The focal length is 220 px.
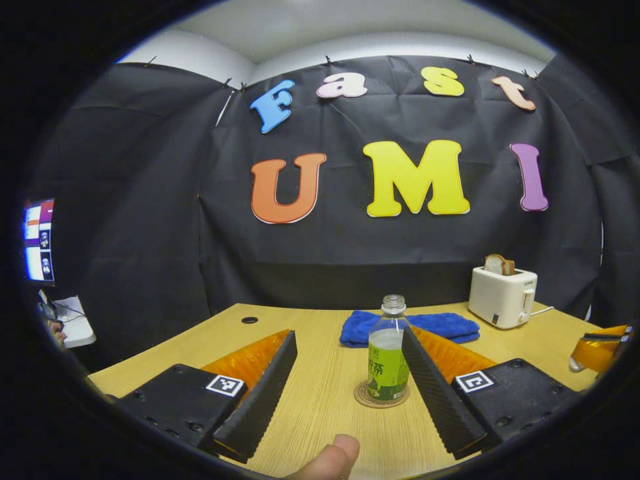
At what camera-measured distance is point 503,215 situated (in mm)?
493

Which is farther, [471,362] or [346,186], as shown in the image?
[346,186]

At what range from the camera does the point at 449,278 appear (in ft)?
1.814

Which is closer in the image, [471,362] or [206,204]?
[471,362]

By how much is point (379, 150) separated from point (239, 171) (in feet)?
1.719

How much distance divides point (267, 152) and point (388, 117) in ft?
1.506

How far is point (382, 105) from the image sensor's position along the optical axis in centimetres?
60.3

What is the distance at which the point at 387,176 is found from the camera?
0.594m

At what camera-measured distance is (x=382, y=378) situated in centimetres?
19.8

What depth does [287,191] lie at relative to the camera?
2.253 feet

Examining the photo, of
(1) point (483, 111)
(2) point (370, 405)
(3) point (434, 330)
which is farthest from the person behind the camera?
(1) point (483, 111)

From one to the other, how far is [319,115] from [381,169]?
1.161ft

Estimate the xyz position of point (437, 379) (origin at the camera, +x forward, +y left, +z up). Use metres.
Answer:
(0.066, -0.051, -0.073)

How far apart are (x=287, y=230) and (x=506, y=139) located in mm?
897

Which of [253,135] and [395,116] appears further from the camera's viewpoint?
[253,135]

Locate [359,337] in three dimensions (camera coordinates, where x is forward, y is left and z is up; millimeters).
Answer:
(410, -80, -238)

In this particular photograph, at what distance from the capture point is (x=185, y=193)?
0.710m

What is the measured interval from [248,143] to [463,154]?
81.0 cm

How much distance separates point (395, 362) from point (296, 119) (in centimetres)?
87.6

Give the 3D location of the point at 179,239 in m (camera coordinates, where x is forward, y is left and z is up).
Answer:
(0.676, 0.530, 0.005)

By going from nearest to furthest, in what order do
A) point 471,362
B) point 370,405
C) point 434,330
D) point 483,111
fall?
point 471,362, point 370,405, point 434,330, point 483,111

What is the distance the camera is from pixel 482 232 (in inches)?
20.53

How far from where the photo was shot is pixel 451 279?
0.552 metres
